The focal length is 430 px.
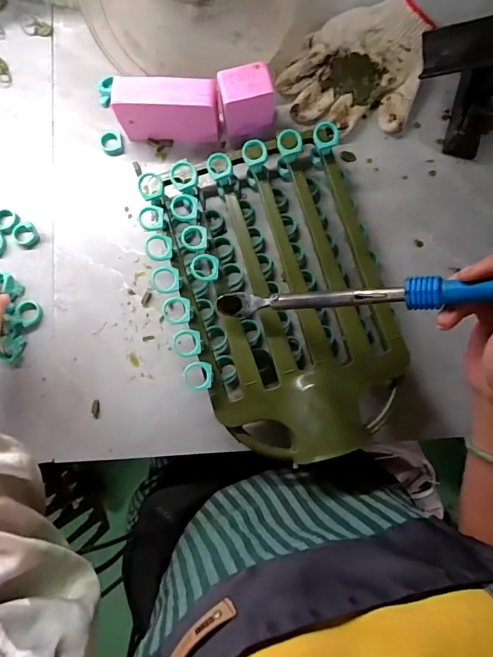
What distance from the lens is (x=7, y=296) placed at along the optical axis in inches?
18.12

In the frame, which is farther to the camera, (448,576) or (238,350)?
(238,350)

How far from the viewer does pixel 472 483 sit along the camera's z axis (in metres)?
0.393

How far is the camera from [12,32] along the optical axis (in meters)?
0.531

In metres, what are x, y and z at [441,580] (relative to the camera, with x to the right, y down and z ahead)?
(0.118, 0.153, 0.260)

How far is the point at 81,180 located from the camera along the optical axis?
0.509 m

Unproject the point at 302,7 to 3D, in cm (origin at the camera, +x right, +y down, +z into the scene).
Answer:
(5.7, -32.2, 43.0)

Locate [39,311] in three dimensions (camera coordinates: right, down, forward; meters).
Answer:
(-0.232, -0.019, 0.478)

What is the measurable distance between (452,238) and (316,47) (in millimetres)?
278

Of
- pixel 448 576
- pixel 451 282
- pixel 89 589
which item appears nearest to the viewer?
pixel 448 576

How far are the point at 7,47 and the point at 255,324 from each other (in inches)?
18.19

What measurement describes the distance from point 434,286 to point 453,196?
0.786 ft

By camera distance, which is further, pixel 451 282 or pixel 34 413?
pixel 34 413

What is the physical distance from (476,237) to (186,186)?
33.1 cm

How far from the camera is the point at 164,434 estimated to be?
18.16 inches

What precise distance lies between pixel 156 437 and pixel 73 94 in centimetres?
42.4

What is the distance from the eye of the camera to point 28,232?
49.0 cm

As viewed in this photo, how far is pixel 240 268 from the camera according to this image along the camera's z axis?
0.478m

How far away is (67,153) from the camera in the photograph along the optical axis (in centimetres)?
51.4

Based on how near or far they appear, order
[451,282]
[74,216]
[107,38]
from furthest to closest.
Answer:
[74,216], [107,38], [451,282]

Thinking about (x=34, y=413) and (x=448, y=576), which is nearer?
(x=448, y=576)

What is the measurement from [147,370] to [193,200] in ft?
0.618

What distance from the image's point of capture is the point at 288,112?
0.509 meters
